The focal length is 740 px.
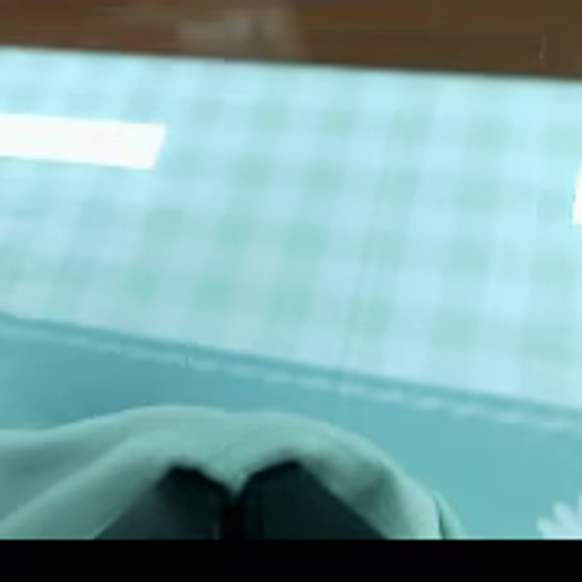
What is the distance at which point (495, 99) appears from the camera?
826 millimetres

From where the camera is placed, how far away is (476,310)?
70.5 centimetres

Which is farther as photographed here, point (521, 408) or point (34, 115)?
point (34, 115)

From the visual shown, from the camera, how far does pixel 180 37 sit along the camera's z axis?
3.045 feet

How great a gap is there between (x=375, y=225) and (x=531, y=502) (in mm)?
299

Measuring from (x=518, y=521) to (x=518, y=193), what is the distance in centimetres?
32.4

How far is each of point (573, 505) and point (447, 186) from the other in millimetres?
330

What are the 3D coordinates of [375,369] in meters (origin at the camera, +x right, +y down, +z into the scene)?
(0.077, 0.071, 0.687)

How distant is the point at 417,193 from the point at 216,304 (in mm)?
235

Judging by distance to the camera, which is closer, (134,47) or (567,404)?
(567,404)

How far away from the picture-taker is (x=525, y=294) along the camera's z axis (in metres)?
0.708

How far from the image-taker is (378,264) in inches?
29.16

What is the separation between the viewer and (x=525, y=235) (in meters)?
0.739

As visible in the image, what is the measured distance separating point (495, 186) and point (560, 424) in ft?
0.825

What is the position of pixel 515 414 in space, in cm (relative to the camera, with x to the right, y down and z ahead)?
(19.0, 10.6, 65.3)

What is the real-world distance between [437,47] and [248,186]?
279 millimetres

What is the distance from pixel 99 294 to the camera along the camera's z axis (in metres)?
0.760

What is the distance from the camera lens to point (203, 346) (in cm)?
71.9

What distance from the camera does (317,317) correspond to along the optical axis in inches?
28.34

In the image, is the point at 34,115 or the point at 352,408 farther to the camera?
the point at 34,115

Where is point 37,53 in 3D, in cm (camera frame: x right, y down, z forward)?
(-32.7, -30.7, 94.7)
